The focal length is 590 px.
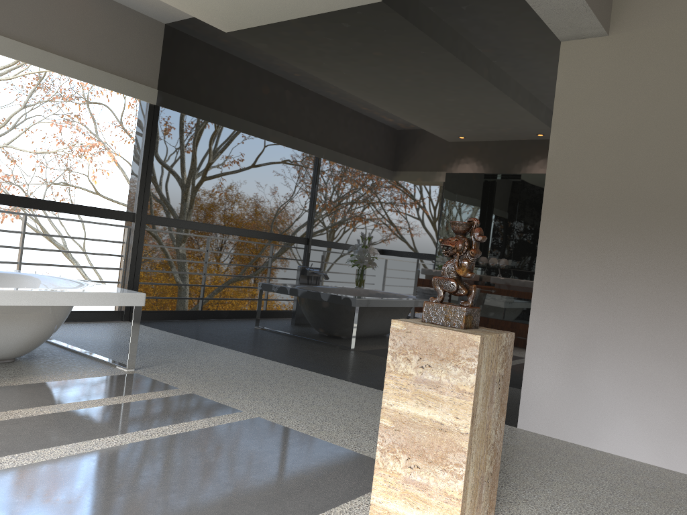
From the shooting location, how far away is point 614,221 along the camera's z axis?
3289mm

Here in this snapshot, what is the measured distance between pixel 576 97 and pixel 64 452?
3.18m

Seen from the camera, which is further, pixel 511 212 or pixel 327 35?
pixel 327 35

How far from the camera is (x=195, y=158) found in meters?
5.51

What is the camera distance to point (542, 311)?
349cm

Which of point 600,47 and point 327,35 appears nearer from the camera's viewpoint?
point 600,47

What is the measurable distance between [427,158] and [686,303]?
5.86ft

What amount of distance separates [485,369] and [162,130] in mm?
4819

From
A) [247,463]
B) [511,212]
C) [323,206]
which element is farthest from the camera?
[323,206]

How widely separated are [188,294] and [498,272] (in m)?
2.96

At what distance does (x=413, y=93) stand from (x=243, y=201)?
178cm

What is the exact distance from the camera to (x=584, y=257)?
337cm

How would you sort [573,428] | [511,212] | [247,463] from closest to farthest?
[247,463] < [573,428] < [511,212]

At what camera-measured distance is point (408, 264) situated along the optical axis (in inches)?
160

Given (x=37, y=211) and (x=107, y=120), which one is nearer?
(x=37, y=211)

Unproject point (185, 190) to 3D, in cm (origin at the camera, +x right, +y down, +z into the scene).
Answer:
(-148, -57, 556)

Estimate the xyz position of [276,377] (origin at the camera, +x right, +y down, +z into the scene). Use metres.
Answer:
(-0.46, 0.88, 4.13)

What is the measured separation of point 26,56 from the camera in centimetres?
493

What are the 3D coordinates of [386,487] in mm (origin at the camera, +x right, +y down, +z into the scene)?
(144, 787, 1986)

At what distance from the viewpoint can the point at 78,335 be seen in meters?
4.86

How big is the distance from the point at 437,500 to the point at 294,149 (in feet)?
11.1

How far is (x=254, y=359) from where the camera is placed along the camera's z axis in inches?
185

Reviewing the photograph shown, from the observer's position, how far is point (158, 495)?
2048mm
